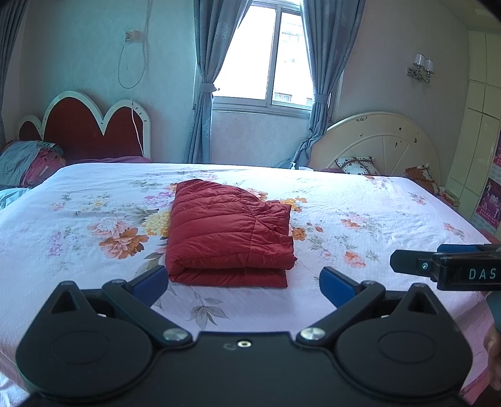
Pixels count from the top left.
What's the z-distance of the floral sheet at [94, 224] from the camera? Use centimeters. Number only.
49.9
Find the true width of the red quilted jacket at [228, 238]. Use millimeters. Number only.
244
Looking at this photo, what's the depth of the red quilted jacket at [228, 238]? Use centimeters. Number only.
41.6
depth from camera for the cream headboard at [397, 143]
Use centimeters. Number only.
188.3
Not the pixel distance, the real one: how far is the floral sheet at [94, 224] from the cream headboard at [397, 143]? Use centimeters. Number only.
244.4
